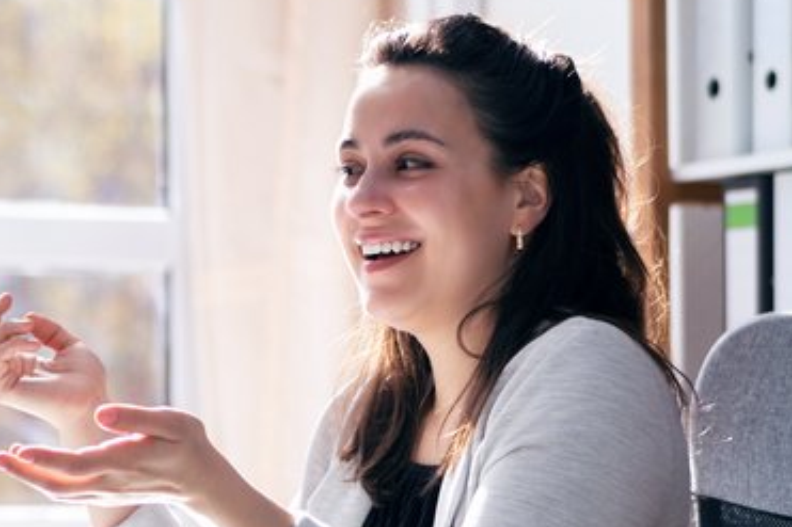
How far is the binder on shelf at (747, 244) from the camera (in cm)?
389.0
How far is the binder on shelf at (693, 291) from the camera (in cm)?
402.7
